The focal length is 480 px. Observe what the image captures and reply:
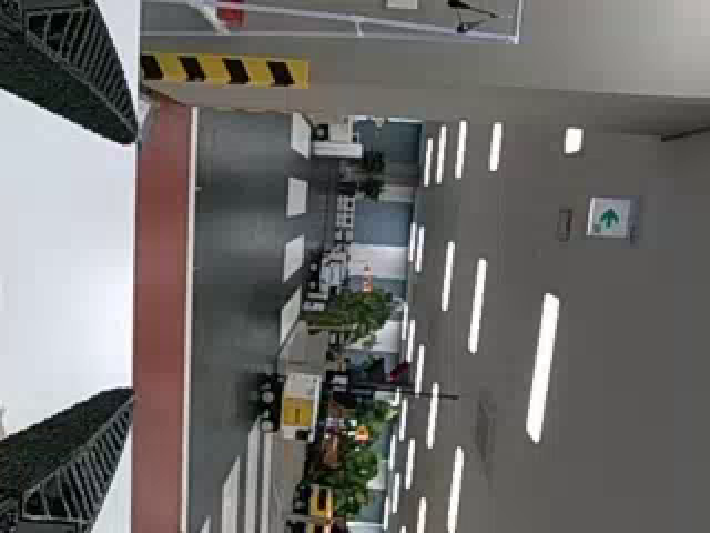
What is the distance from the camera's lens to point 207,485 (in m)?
3.855

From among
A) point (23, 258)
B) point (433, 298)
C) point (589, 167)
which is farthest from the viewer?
point (433, 298)

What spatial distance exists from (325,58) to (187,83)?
2.076ft

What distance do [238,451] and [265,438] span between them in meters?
1.273

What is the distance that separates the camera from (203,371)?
3565mm

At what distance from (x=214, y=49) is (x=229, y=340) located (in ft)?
9.241

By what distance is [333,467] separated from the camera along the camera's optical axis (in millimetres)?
9992

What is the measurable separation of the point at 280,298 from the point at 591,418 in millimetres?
4219

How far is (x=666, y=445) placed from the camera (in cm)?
254.1

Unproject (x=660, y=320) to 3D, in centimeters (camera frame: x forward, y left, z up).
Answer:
(266.7, -164.2, -29.3)

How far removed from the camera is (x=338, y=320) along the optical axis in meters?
8.892

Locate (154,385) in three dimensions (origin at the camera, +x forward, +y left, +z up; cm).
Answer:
(277.5, 118.8, -70.2)

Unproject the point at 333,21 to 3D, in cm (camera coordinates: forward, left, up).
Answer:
(190.9, 8.6, 98.2)

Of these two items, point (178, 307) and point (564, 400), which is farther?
point (564, 400)

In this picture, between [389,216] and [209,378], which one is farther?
[389,216]

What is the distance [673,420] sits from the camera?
2.504 metres

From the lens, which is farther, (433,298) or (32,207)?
(433,298)

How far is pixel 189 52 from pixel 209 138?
140.1 centimetres

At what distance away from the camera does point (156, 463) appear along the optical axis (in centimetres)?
290.0

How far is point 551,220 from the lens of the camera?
4254 mm

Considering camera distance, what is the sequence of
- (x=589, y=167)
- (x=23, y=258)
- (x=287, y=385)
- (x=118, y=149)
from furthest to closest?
(x=287, y=385)
(x=589, y=167)
(x=118, y=149)
(x=23, y=258)

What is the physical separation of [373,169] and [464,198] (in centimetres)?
315.8

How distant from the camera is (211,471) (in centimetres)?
392.4
